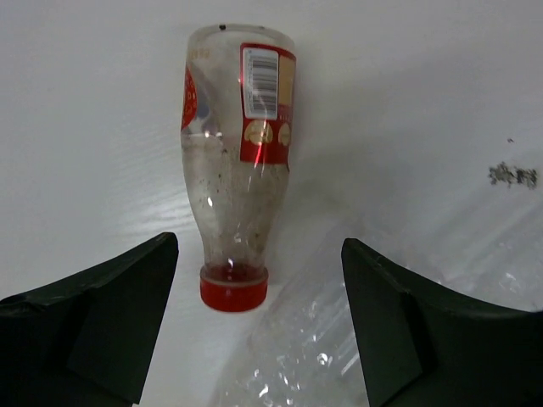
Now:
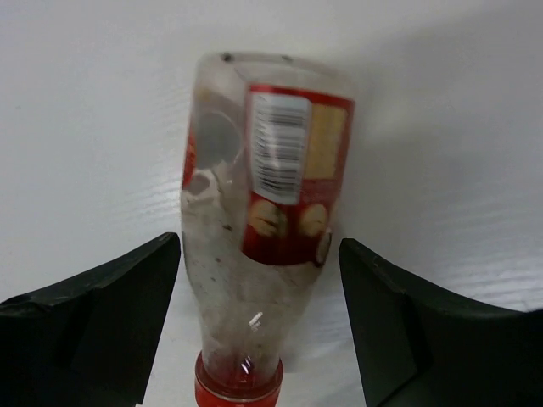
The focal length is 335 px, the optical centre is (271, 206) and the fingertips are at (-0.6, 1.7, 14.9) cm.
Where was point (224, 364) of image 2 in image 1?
[224, 259]
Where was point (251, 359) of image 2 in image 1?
[248, 250]
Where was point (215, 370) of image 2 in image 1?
[216, 265]
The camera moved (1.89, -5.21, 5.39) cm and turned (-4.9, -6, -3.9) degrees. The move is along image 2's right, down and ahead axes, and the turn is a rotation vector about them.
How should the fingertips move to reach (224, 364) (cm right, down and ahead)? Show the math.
In image 1: (224, 259)
Lens distortion: small
Corrected for the turn = (224, 259) rotated by (4.9, 6, 3.9) degrees = (257, 228)
Shift in y = 228 − 364 = -136 px
Pixels from centre = 228 − 206 = 22 px
Depth = (focal length × move down − pixels from centre × move ahead) / shift = (335 × (-5.21) − 22 × 5.39) / (-136) = (-1745.35 − 118.58) / (-136) = -1863.93 / (-136) = 13.7 cm
Right of the camera = (x − centre x) × depth / focal length = (224 − 271) × 13.7 / 335 = -1.9 cm
Down from the camera = (y − centre y) × depth / focal length = (364 − 206) × 13.7 / 335 = 6.5 cm
From the fingertips = (right, down, depth) − fingertips = (-1.9, 6.5, 13.7) − (-0.6, 1.7, 14.9) = (-1.3, 4.8, -1.2) cm
If I closed now, would that point be between the fingertips? no
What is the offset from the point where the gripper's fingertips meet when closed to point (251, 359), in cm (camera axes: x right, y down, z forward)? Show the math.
In image 1: (248, 250)
Lens distortion: small
Corrected for the turn = (248, 250) rotated by (4.9, 6, 3.9) degrees = (281, 221)
Shift in y = 221 − 359 = -138 px
Pixels from centre = 221 − 206 = 15 px
Depth = (focal length × move down − pixels from centre × move ahead) / shift = (335 × (-5.21) − 15 × 5.39) / (-138) = (-1745.35 − 80.85) / (-138) = -1826.2 / (-138) = 13.2 cm
Right of the camera = (x − centre x) × depth / focal length = (251 − 271) × 13.2 / 335 = -0.8 cm
Down from the camera = (y − centre y) × depth / focal length = (359 − 206) × 13.2 / 335 = 6.0 cm
From the fingertips = (right, down, depth) − fingertips = (-0.8, 6.0, 13.2) − (-0.6, 1.7, 14.9) = (-0.2, 4.3, -1.7) cm
If I closed now, would that point be between the fingertips? maybe
